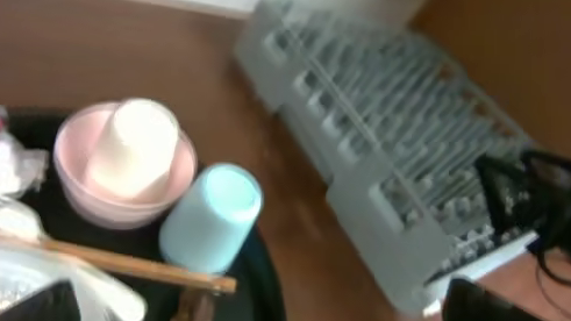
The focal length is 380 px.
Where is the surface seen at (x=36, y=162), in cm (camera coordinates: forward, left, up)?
(31.4, 21.6, -0.1)

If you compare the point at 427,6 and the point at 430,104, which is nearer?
the point at 430,104

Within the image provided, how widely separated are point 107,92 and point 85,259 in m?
0.228

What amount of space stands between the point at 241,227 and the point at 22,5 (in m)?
0.425

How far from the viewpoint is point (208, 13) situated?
2.265 feet

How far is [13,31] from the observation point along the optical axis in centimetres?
42.7

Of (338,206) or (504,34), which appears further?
(504,34)

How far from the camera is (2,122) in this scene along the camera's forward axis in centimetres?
30.4

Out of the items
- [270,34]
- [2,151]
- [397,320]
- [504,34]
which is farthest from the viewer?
[504,34]

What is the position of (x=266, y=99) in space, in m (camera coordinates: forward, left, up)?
(0.576, 0.029, 0.093)

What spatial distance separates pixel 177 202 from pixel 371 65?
58.3 centimetres

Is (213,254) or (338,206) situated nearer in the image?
(213,254)

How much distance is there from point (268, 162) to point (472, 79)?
703mm

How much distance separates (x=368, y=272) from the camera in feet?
1.490

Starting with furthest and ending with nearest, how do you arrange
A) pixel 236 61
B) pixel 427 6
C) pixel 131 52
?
pixel 427 6 → pixel 236 61 → pixel 131 52

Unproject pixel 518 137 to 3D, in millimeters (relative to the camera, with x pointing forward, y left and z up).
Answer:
(755, -451, 44)

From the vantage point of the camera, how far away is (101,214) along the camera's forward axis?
12.08 inches

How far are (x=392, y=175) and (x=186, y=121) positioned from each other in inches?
10.17

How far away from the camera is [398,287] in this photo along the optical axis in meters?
0.431

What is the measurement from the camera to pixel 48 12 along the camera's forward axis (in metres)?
0.480

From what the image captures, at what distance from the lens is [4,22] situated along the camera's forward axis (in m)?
0.429

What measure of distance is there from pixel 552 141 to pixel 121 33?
0.867 m

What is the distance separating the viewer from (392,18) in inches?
40.70
